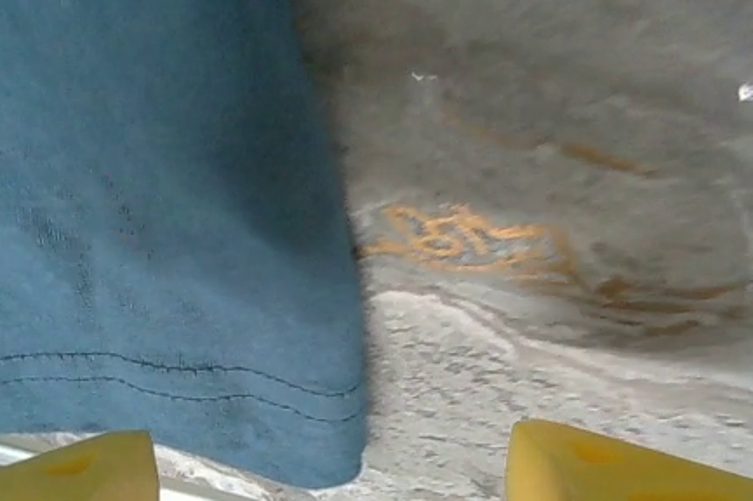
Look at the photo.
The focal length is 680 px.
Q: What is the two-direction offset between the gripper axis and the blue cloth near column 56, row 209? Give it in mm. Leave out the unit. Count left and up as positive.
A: (+44, +24)
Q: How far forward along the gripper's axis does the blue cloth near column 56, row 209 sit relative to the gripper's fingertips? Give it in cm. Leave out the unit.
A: 3.0
